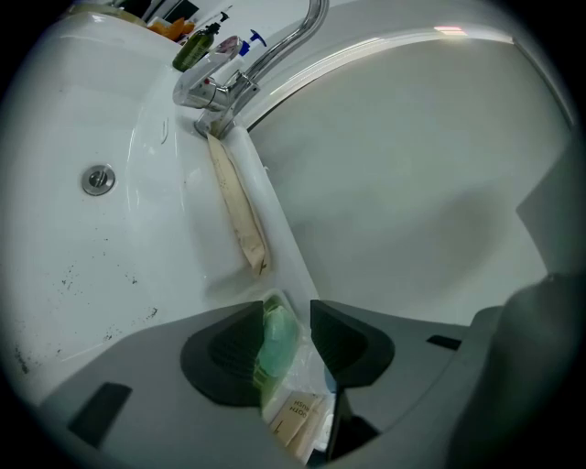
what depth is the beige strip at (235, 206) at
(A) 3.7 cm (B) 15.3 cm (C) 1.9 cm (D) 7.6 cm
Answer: (B) 15.3 cm
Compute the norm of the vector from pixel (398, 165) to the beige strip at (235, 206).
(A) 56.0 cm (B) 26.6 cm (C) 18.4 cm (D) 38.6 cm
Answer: (D) 38.6 cm
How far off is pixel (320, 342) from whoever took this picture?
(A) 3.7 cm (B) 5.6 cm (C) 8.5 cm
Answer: (C) 8.5 cm
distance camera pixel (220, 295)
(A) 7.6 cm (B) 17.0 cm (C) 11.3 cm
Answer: (C) 11.3 cm
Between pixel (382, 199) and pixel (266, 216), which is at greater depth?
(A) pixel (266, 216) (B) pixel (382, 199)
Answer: (B) pixel (382, 199)
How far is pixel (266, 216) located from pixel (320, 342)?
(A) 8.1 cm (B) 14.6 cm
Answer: (B) 14.6 cm
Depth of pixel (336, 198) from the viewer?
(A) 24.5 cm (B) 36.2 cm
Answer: (B) 36.2 cm
